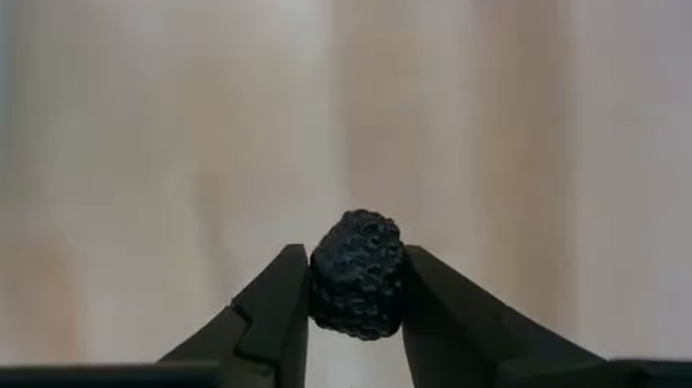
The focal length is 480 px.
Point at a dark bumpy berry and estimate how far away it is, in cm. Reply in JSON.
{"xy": [357, 275], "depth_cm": 9.5}
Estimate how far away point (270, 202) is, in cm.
18.8
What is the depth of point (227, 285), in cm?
19.0
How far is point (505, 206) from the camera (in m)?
0.199
